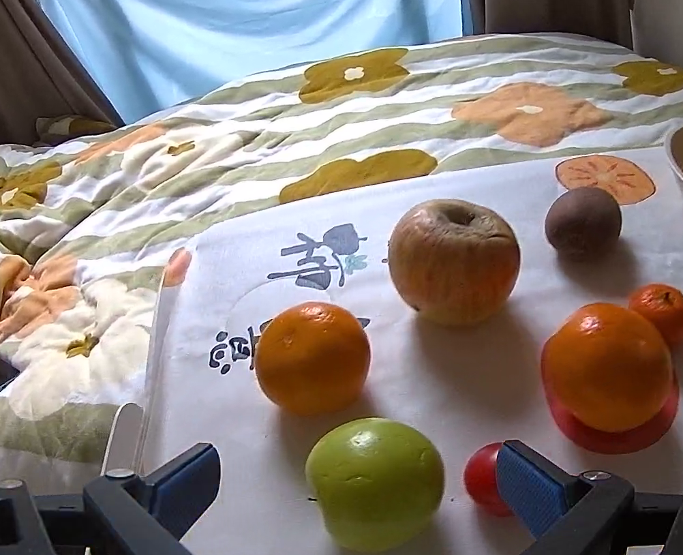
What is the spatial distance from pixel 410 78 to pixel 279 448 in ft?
3.428

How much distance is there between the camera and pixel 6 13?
1183mm

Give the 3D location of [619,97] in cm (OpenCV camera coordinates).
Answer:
(57.4, -39.4, 90.7)

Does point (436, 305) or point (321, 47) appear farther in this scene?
point (321, 47)

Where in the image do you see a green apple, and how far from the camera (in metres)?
(374, 496), 0.172 metres

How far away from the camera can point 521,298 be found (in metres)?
0.295

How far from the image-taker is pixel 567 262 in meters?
0.310

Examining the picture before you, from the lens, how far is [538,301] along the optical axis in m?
0.290

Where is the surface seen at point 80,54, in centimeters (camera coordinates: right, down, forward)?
(-88.2, -78.0, 144.4)

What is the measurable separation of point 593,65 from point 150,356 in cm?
118.9

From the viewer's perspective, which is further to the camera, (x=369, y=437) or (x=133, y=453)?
(x=133, y=453)

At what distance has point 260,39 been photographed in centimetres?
151.6

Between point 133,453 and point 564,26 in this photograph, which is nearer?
point 133,453

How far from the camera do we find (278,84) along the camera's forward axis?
1.246 metres

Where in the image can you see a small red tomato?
(485, 479)

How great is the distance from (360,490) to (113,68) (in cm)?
173.3

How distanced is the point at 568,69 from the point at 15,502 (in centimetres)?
124.2

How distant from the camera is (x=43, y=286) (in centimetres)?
82.6

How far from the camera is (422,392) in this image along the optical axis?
0.851 feet
